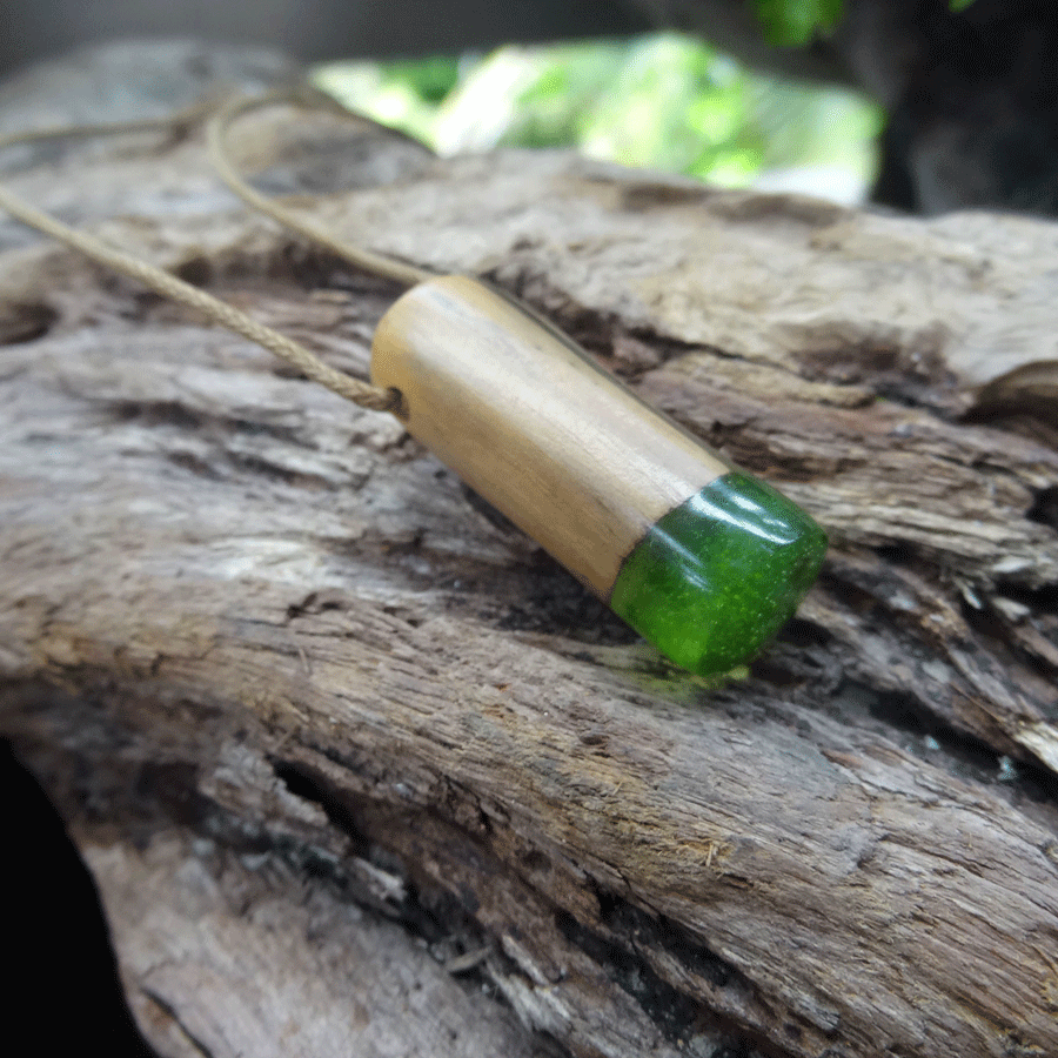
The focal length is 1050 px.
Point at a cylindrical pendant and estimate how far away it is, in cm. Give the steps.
Pixel: (597, 474)
Opposite edges: (393, 308), (784, 622)
Apparent size = sqrt((784 - 393)^2 + (622 - 308)^2) = 501 px
Real size: about 3.8 cm
Distance from the camera = focal length * real size / apparent size = 1050 * 3.8 / 501 = 8.0 cm
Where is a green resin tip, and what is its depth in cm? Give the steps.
Pixel: (721, 573)
Opposite edges: (643, 636), (801, 509)
Apparent size = sqrt((801 - 643)^2 + (636 - 509)^2) = 203 px
Real size: about 1.5 cm
Distance from the camera = focal length * real size / apparent size = 1050 * 1.5 / 203 = 7.8 cm
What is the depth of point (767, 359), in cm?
9.2
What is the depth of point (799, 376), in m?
0.091
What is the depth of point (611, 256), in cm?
10.2
